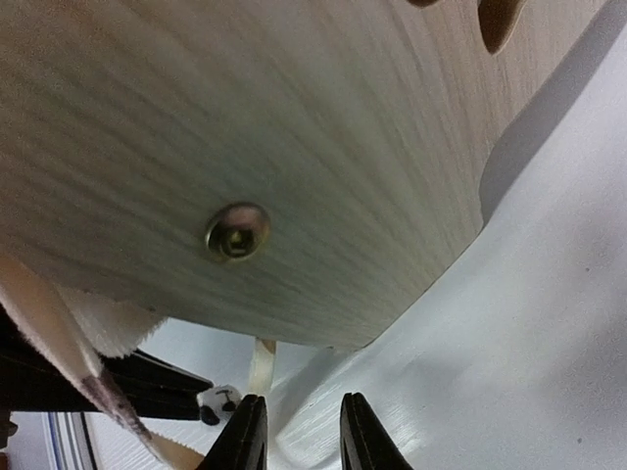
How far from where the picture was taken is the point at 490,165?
13.4cm

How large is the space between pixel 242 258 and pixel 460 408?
104 mm

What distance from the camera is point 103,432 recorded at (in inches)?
8.36

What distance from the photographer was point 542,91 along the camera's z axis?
130 mm

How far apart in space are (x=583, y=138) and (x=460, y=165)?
9.2cm

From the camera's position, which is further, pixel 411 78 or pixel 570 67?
pixel 570 67

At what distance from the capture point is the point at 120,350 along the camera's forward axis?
0.247ft

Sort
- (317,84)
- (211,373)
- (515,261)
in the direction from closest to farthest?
(317,84) < (515,261) < (211,373)

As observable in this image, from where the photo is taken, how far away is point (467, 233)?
0.387 ft

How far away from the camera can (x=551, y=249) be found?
0.11 metres

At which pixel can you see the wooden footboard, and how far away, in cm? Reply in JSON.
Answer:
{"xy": [294, 127], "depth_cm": 5.0}

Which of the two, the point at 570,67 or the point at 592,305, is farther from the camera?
the point at 570,67

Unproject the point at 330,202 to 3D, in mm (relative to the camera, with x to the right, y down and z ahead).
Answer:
(5, -7, 65)

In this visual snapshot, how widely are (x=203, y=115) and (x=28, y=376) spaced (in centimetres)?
8.7

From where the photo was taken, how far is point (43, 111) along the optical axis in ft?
0.10

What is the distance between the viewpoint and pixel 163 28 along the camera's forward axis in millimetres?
31

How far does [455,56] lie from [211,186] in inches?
2.12

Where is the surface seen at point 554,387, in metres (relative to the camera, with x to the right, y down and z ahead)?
(0.090, 0.055, 0.091)

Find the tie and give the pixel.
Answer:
(261, 364)
